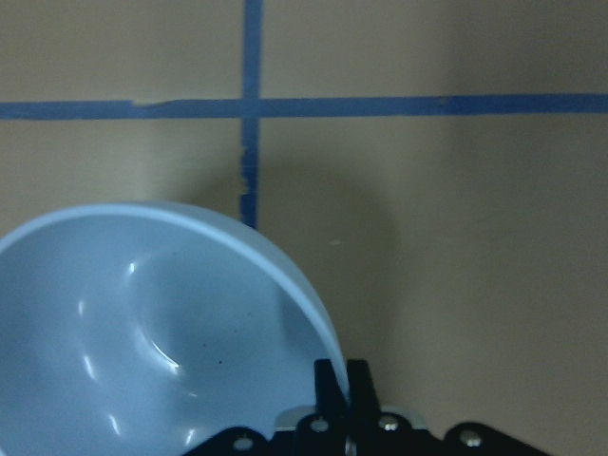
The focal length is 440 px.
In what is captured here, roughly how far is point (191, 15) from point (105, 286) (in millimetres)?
147

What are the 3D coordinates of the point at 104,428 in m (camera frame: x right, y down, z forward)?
(-0.078, 0.077, 0.171)

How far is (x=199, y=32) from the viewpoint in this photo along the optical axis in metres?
0.232

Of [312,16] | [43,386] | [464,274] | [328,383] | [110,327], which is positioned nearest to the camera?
[328,383]

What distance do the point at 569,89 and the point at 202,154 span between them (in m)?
0.199

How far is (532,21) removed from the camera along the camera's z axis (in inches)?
8.91

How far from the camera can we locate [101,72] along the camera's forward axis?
0.237 metres

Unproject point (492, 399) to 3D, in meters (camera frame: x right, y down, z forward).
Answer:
(0.111, 0.101, 0.262)

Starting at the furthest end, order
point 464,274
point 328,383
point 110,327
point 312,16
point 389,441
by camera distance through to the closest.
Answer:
point 464,274 → point 312,16 → point 110,327 → point 328,383 → point 389,441

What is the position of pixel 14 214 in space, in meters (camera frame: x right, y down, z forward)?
(-0.167, -0.009, 0.251)

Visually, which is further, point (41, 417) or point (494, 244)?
point (494, 244)

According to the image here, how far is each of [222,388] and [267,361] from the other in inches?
0.93

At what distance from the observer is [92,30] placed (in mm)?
233

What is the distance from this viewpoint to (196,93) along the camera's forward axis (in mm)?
237

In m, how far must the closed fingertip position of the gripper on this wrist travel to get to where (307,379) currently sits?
0.021

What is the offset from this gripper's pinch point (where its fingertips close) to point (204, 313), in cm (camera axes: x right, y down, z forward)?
(-5.6, -2.1, 3.0)

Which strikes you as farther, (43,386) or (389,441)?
(43,386)

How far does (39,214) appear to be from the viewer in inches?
9.88

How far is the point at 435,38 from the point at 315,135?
0.260ft

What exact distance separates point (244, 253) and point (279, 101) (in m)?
0.111

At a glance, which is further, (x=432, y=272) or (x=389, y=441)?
(x=432, y=272)

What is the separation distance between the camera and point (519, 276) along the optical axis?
24.9cm

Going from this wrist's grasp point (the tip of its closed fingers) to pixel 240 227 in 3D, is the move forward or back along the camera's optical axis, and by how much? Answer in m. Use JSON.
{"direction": "forward", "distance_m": 0.022}

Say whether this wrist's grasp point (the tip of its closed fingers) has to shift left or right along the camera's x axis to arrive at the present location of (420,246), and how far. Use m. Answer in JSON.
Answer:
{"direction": "right", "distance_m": 0.052}

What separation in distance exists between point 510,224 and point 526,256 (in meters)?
0.021

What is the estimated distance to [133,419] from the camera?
0.178m

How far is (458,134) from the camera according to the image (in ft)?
0.777
